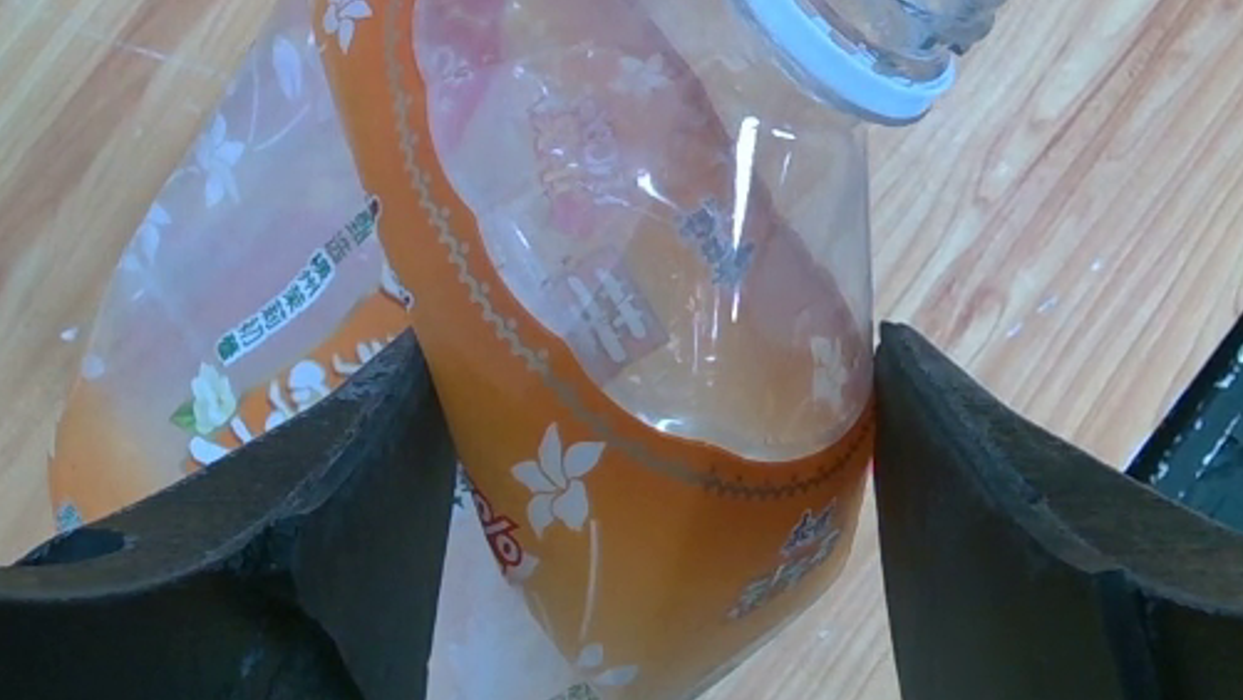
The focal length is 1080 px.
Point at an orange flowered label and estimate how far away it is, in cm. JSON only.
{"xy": [666, 542], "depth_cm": 11.5}
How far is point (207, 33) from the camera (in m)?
0.27
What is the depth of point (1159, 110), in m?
0.28
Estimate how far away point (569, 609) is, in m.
0.12
